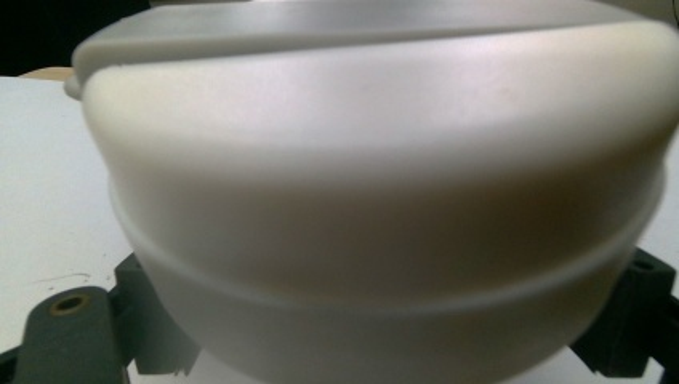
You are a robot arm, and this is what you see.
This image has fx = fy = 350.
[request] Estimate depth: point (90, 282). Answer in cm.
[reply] 17.1
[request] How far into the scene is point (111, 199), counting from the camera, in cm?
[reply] 22.3
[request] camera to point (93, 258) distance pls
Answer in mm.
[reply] 184
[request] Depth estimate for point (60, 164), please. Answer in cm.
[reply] 26.2
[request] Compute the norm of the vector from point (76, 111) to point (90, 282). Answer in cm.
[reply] 25.2
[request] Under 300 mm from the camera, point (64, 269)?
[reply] Yes.
